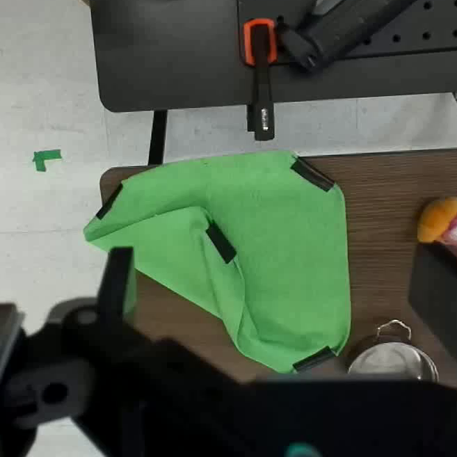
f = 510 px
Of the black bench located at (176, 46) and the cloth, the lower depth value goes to the black bench.
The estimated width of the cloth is eleven inches.
